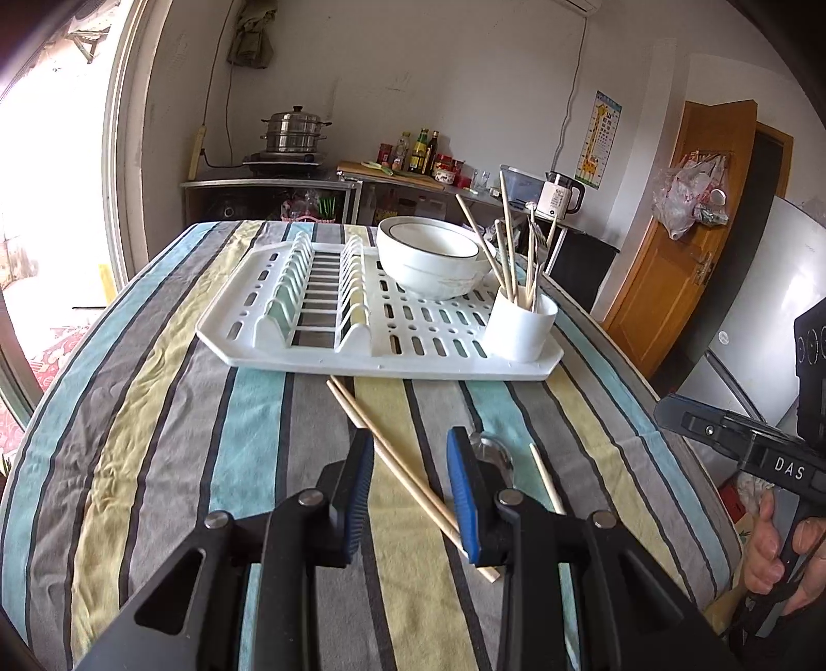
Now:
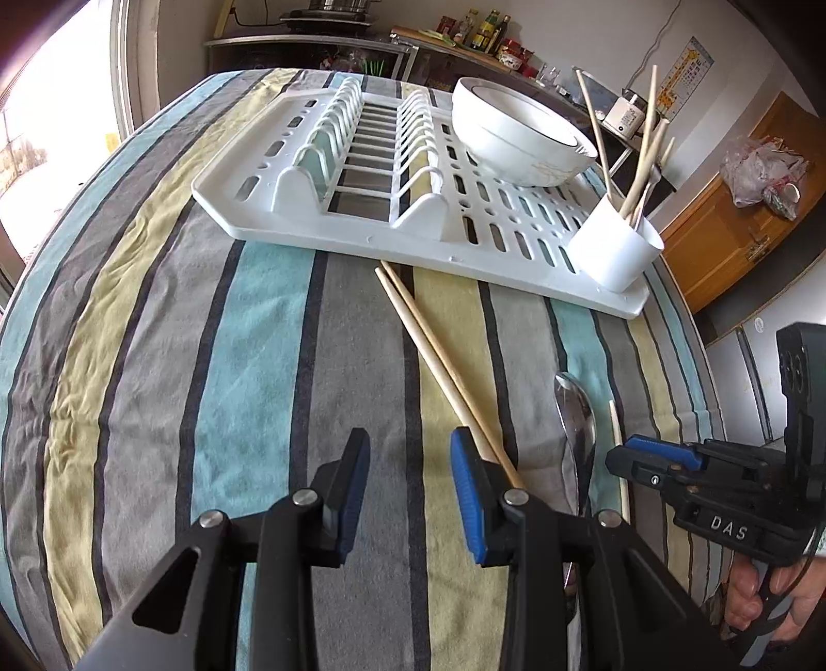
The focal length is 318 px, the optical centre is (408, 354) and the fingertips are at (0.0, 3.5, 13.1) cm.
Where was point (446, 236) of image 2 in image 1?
[376, 352]
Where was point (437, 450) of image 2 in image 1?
[376, 493]
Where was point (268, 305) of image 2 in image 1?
[256, 409]
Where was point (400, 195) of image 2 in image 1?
[341, 327]
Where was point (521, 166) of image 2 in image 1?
[433, 286]
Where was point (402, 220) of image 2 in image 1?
[341, 346]
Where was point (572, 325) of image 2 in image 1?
[486, 397]
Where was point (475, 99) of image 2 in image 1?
[390, 240]
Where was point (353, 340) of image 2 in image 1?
[314, 427]
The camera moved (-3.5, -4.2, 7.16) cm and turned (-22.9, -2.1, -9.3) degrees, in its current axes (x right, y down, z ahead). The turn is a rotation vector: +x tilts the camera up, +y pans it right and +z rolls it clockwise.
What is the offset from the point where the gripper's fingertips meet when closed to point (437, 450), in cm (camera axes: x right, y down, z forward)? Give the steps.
Match in image 1: (376, 493)
Lens distortion: too large to triangulate
Depth ≈ 14.6 cm
Right of the camera = (x − centre x) × depth / focal length = (437 − 408) × 14.6 / 318 = 1.3 cm
Down from the camera = (y − centre y) × depth / focal length = (450 − 354) × 14.6 / 318 = 4.4 cm
From the fingertips = (right, down, depth) − fingertips = (1.3, 4.4, 14.6) − (0.0, 3.5, 13.1) = (1.3, 0.9, 1.5) cm
Would closing now pinch that exact spot? maybe
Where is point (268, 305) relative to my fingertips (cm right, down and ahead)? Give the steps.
Match in image 1: (256, 409)
Lens distortion: too large to triangulate
Depth ≈ 15.4 cm
Right of the camera ≈ -7.4 cm
Down from the camera ≈ -2.6 cm
From the fingertips = (right, down, depth) − fingertips = (-7.4, -2.6, 15.4) − (0.0, 3.5, 13.1) = (-7.4, -6.1, 2.3) cm
Would closing now pinch that exact spot? no
